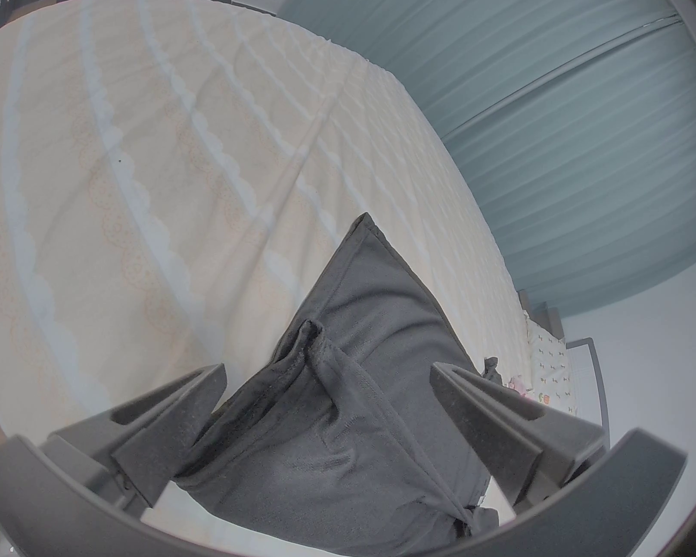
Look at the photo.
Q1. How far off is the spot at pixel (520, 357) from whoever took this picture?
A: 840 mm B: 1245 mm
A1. A

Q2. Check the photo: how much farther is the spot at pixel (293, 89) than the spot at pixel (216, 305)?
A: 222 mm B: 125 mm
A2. B

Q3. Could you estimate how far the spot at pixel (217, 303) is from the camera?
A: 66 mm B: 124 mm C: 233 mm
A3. B

